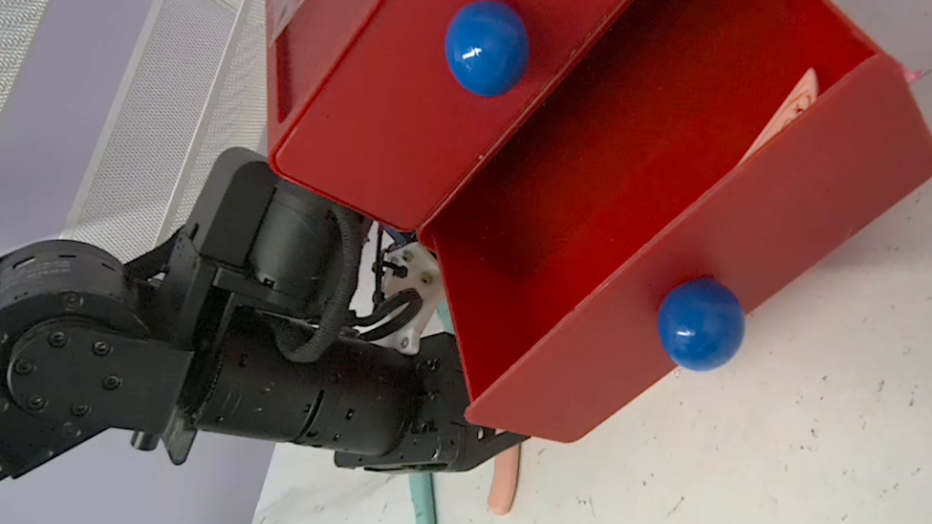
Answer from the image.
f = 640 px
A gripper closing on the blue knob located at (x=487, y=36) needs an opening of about 2.9 centimetres.
